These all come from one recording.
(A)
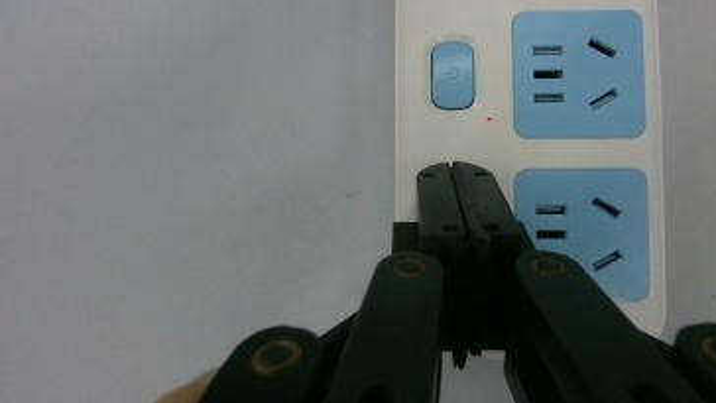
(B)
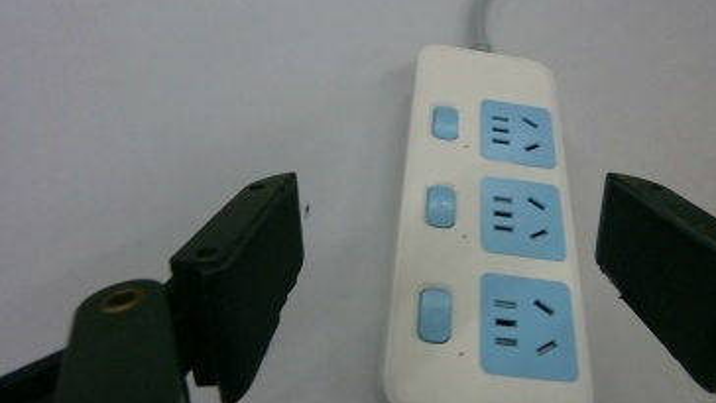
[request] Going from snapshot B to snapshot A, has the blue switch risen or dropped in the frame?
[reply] risen
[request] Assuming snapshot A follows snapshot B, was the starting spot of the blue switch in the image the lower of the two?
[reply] yes
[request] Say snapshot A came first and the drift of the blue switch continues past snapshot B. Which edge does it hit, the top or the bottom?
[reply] the bottom
